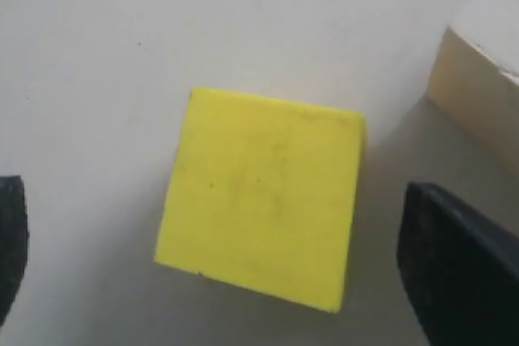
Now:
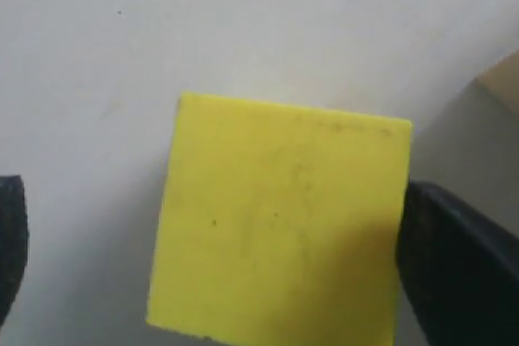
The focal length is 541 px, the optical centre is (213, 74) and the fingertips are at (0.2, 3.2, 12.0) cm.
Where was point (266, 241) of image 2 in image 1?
[250, 201]
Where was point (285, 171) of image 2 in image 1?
[267, 148]
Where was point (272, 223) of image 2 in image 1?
[255, 187]
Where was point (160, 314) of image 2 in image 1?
[166, 254]
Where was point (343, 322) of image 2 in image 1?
[306, 264]
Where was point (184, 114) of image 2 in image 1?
[193, 103]
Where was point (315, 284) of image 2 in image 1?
[286, 235]
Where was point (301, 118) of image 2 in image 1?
[281, 109]
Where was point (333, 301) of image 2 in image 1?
[299, 247]
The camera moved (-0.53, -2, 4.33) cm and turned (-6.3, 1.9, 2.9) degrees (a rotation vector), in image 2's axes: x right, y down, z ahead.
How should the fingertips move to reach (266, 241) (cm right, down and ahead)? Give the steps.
Same point in image 1: (250, 201)
Lens distortion: small
Without the rotation = (250, 201) rotated by (6.3, -1.9, -2.9) degrees = (236, 138)
Shift in y = 138 − 241 = -103 px
Pixels from centre = 138 − 74 = 64 px
Depth = (focal length × move down − pixels from centre × move ahead) ÷ shift = (541 × (-2) − 64 × 4.33) ÷ (-103) = (-1082 − 277.12) ÷ (-103) = -1359.12 ÷ (-103) = 13.2 cm
Right of the camera = (x − centre x) × depth ÷ focal length = (266 − 213) × 13.2 ÷ 541 = 1.3 cm
Down from the camera = (y − centre y) × depth ÷ focal length = (241 − 74) × 13.2 ÷ 541 = 4.1 cm
Offset = (right, down, depth) − fingertips = (1.3, 4.1, 13.2) − (0.2, 3.2, 12.0) = (1.1, 0.9, 1.2) cm
Would closing now pinch that exact spot? maybe
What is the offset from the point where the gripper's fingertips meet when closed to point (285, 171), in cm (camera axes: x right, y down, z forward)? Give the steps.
Same point in image 1: (267, 148)
Lens distortion: small
Without the rotation = (267, 148) rotated by (6.3, -1.9, -2.9) degrees = (251, 86)
Shift in y = 86 − 171 = -85 px
Pixels from centre = 86 − 74 = 12 px
Depth = (focal length × move down − pixels from centre × move ahead) ÷ shift = (541 × (-2) − 12 × 4.33) ÷ (-85) = (-1082 − 51.96) ÷ (-85) = -1133.96 ÷ (-85) = 13.3 cm
Right of the camera = (x − centre x) × depth ÷ focal length = (285 − 213) × 13.3 ÷ 541 = 1.8 cm
Down from the camera = (y − centre y) × depth ÷ focal length = (171 − 74) × 13.3 ÷ 541 = 2.4 cm
Offset = (right, down, depth) − fingertips = (1.8, 2.4, 13.3) − (0.2, 3.2, 12.0) = (1.6, -0.8, 1.3) cm
Would closing now pinch that exact spot? no
